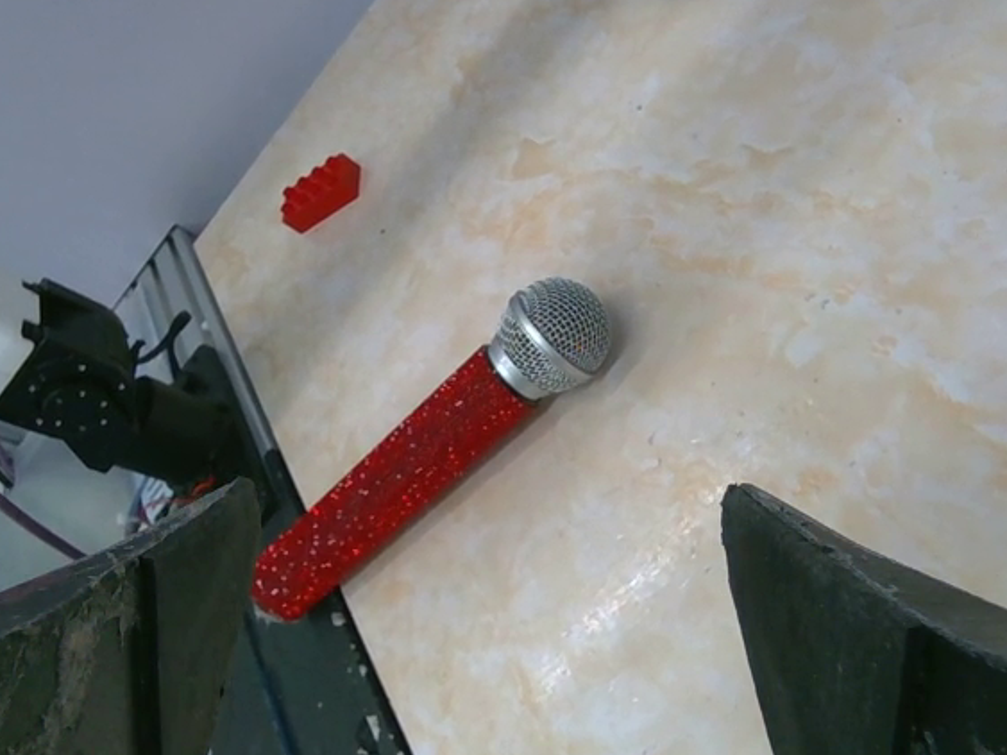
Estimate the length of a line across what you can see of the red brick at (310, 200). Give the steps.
True span ≈ 7.3 cm
Endpoints: (281, 221), (360, 165)
Span in the image = √((360 − 281)² + (221 − 165)²) = 97 px
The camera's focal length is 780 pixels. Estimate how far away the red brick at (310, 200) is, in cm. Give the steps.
Distance = focal length × true span / span in the image = 780 × 7.3 / 97 = 58.7 cm
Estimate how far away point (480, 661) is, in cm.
34.5
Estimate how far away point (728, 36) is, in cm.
39.3
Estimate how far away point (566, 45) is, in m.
0.476
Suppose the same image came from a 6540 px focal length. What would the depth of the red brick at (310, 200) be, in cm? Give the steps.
Distance = focal length × true span / span in the image = 6540 × 7.3 / 97 = 492.2 cm
